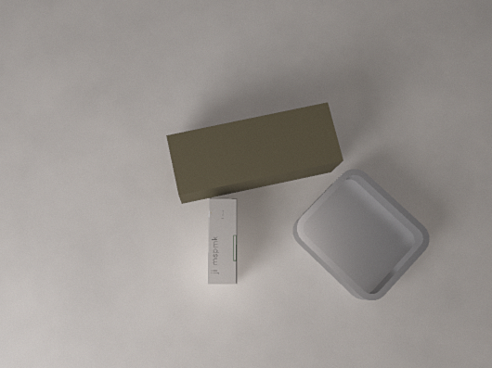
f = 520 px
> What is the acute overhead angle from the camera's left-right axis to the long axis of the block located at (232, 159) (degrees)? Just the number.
13
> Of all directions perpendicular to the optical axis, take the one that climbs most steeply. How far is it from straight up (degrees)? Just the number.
78
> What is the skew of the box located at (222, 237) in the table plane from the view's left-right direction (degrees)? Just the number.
90
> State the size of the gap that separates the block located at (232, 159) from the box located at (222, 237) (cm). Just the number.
0.4
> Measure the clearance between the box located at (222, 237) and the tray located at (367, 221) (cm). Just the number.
4.5
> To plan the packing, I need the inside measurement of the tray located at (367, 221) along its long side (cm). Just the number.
7.3
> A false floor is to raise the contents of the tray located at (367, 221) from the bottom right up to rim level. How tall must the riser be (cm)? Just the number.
1.6
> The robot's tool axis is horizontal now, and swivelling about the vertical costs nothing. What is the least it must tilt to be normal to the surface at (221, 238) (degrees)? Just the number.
90
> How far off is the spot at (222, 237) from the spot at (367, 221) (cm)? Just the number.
11.7
